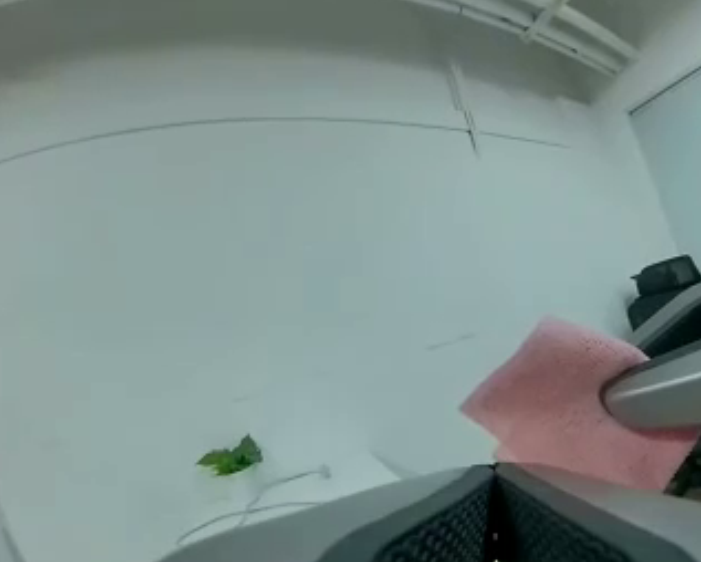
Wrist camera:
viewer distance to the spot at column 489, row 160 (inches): 69.5
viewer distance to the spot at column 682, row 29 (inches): 51.0
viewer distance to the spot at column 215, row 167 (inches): 55.8
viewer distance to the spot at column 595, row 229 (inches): 72.1
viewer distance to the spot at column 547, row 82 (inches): 86.3
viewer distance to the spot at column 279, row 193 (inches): 56.8
